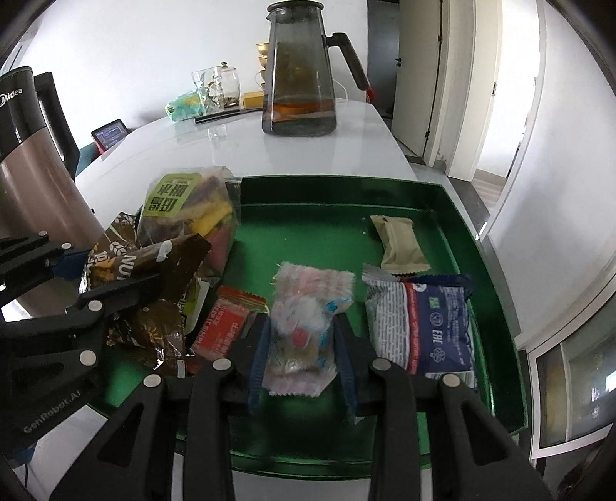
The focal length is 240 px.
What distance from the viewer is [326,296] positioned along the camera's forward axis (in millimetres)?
117

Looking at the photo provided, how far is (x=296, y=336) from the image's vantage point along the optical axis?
0.104 m

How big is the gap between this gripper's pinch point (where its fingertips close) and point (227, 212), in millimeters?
96

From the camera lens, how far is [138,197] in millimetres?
273

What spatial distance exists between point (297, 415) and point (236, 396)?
6.4cm

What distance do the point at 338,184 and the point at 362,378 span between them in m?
0.174

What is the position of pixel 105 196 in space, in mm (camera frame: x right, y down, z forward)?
(-341, -107, 296)

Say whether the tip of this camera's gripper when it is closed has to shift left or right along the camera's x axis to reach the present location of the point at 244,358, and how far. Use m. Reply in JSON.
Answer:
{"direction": "left", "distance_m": 0.023}

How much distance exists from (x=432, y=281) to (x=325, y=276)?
0.216 ft

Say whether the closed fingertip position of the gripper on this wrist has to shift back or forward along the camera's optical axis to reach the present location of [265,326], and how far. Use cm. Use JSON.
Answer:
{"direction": "back", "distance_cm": 2.5}

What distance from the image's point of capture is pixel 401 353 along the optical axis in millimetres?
99

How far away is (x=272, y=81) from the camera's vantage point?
29.8 cm

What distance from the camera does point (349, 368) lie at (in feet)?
0.259

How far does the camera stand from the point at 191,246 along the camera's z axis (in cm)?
11.9

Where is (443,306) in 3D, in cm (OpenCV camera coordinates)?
(7.6, 2.6, 11.0)

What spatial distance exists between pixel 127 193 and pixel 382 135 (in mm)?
441

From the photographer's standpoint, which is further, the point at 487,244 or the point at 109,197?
the point at 487,244

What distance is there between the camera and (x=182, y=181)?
151 mm

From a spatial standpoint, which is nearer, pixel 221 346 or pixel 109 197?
pixel 221 346

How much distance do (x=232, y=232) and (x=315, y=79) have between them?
301 mm

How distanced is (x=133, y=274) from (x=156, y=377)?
0.059 m

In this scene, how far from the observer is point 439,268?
0.170m

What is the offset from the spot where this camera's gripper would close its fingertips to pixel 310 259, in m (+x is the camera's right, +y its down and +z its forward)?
(0.006, -0.036, 0.054)

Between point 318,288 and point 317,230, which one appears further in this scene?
point 317,230

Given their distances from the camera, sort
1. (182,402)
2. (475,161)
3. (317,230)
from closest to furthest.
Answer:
(182,402), (317,230), (475,161)

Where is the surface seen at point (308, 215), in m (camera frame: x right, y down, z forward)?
(0.006, -0.040, 0.216)

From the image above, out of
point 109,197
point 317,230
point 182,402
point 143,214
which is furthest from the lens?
point 109,197
